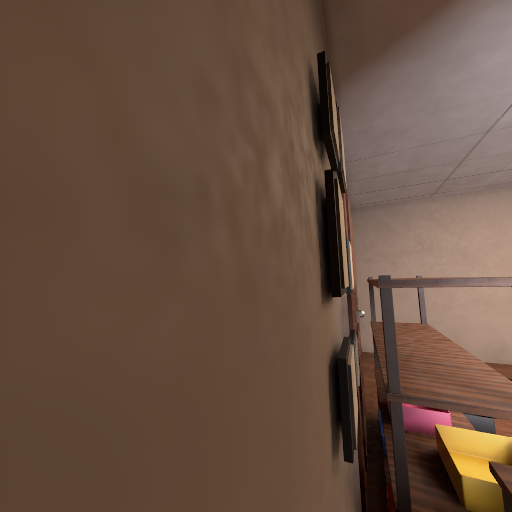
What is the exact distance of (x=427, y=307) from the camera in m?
3.951

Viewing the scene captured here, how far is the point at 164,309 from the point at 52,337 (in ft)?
0.139

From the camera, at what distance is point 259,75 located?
246 millimetres

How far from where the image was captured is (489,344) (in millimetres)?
3595

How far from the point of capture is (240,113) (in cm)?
19.6

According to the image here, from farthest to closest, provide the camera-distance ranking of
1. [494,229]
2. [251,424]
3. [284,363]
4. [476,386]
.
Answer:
[494,229] → [476,386] → [284,363] → [251,424]

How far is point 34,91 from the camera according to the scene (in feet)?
0.222

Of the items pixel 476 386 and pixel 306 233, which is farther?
pixel 476 386

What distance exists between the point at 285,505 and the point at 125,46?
1.195 ft

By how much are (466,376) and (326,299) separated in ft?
3.046

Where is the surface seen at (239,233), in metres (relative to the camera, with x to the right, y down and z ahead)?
(-0.013, -0.017, 0.179)

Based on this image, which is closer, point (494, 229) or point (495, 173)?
point (495, 173)

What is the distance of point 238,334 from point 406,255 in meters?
4.790

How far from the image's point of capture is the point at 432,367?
111.2cm

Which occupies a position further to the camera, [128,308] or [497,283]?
[497,283]

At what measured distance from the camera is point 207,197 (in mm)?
143

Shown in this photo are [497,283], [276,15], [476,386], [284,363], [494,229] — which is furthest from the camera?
[494,229]

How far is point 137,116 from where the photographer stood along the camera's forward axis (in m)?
0.100

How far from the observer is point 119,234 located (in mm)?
89

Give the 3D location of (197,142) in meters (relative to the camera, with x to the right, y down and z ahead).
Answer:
(-0.034, -0.067, 0.138)

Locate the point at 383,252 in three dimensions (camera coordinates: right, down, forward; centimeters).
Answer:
(233.7, -6.4, 429.0)

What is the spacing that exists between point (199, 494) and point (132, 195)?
0.489 ft

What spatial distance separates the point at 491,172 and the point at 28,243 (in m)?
4.588
